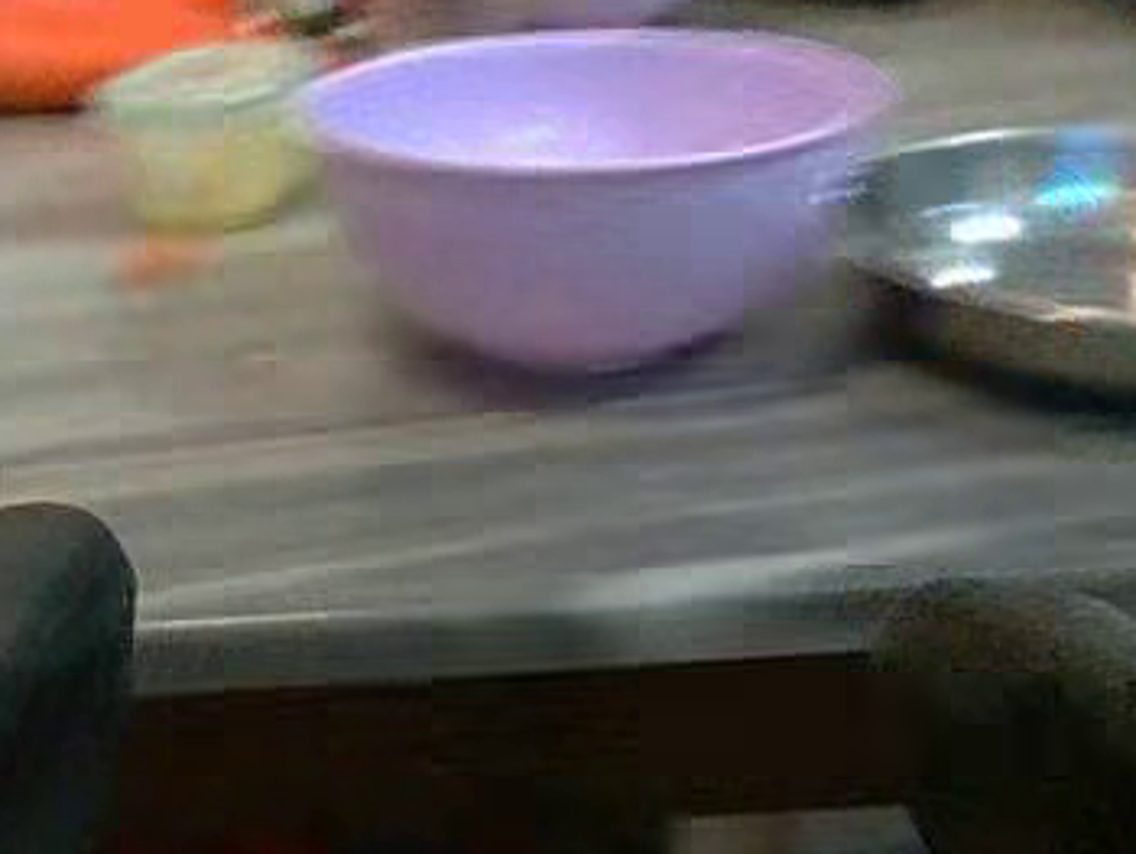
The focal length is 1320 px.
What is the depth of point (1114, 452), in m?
0.288
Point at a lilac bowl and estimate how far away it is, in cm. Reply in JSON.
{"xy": [709, 183], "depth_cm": 27.1}
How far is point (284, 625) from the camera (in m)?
0.253
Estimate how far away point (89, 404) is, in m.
0.341
